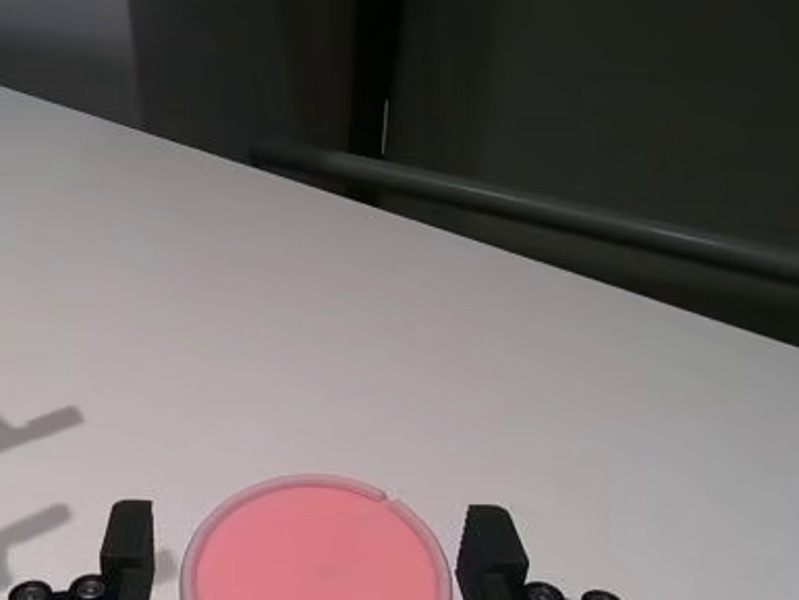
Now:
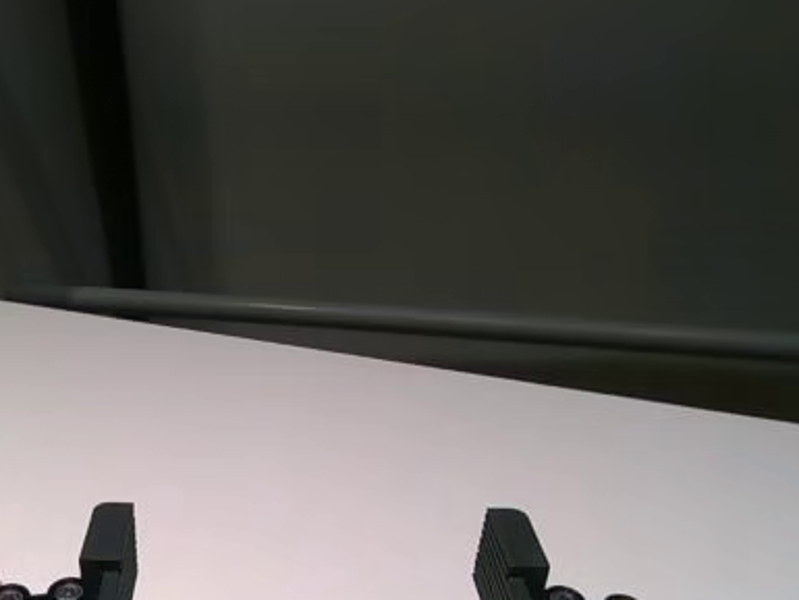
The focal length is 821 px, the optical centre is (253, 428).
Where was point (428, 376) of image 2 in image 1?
out of view
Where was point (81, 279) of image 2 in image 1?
[324, 132]
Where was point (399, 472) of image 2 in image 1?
out of view
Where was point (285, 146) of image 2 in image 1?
[602, 3]
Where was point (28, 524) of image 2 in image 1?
hidden
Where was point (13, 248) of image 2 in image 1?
[267, 92]
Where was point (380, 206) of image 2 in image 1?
[703, 93]
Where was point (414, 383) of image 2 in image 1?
out of view
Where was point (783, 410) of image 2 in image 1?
out of view
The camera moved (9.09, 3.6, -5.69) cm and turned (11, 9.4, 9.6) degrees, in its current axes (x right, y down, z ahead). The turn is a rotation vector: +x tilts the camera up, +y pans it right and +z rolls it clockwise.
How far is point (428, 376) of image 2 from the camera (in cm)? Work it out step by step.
In image 1: out of view, so can't triangulate
Depth by eye ≈ 40.7 cm
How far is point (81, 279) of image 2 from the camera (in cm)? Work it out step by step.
In image 1: (324, 132)
Lens distortion: small
Without the rotation = (324, 132) rotated by (-11, -9.4, -9.6) degrees = (154, 303)
Disparity in x = 154 − 81 = 73 px
Pixels from centre = 154 − 253 = -99 px
Depth = (focal length × move right − pixels from centre × move ahead) / disparity = (821 × 9.09 − (-99) × (-5.69)) / 73 = (7462.89 − 563.31) / 73 = 6899.58 / 73 = 94.5 cm
